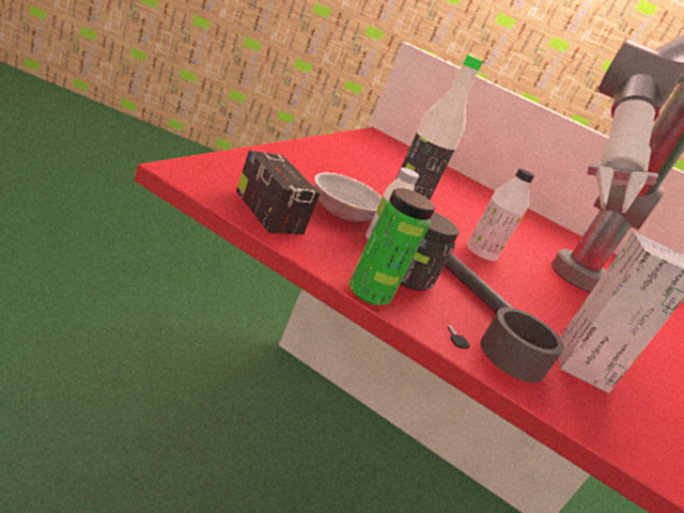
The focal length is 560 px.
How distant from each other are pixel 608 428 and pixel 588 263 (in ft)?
1.491

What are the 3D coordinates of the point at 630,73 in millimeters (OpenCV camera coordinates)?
(418, -266, 806)

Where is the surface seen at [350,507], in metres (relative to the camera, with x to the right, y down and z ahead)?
(0.021, 0.662, 1.468)

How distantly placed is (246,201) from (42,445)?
890mm

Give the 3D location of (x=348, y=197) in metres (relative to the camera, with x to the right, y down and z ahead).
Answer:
(0.012, -0.105, 0.985)

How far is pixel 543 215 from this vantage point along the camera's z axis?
1427 mm

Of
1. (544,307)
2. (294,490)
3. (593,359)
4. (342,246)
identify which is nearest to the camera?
(593,359)

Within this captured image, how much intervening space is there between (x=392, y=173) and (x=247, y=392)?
2.757 feet

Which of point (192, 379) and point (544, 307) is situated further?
point (192, 379)

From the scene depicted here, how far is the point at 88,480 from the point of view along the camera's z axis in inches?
49.75

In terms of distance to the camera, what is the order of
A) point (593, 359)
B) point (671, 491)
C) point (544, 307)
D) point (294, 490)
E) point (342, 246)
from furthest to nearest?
point (294, 490), point (544, 307), point (342, 246), point (593, 359), point (671, 491)

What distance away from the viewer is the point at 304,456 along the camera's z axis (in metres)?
1.554

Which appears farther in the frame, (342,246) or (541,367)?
(342,246)

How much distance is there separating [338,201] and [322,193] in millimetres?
32

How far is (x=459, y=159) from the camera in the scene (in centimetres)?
148.6

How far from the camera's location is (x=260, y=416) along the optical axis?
162.2 centimetres

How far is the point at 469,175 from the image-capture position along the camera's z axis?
148.4 cm

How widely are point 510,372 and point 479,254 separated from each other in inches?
13.82

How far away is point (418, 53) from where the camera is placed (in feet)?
4.787

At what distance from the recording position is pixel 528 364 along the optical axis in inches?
27.11

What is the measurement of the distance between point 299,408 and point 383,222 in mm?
1163

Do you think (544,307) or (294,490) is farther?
(294,490)

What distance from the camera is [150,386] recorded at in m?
1.564
